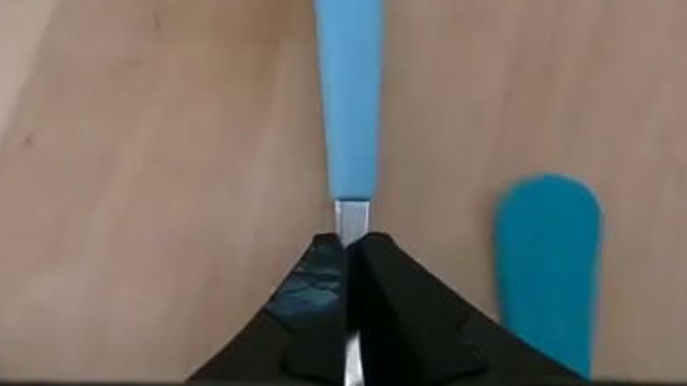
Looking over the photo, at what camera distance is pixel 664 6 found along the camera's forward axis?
0.127 meters

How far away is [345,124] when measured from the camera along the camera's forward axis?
4.14 inches

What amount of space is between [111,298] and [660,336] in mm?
101

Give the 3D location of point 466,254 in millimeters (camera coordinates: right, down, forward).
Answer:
(22, 11, 110)

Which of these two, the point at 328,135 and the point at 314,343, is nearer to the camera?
the point at 314,343

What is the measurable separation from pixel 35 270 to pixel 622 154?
11.3 centimetres

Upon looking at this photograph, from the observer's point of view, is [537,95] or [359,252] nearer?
[359,252]

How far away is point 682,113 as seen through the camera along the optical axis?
12.4 cm

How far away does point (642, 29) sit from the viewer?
0.412 ft

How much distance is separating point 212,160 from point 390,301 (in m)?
0.046

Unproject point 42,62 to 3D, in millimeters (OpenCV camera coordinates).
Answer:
(-58, -25, 106)

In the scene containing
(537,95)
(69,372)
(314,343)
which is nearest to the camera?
(314,343)

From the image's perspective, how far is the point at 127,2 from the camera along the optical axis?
0.363ft

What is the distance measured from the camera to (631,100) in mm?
122

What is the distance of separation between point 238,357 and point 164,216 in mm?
49

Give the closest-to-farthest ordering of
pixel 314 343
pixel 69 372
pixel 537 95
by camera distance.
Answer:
1. pixel 314 343
2. pixel 69 372
3. pixel 537 95

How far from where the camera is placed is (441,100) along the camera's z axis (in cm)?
11.6

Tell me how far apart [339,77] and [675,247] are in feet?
0.236

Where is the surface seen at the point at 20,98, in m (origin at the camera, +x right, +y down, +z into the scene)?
(-0.061, -0.018, 0.104)

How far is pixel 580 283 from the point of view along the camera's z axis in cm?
11.0

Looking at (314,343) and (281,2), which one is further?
(281,2)

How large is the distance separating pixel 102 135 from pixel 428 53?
0.214 feet

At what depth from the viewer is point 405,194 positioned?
111 mm
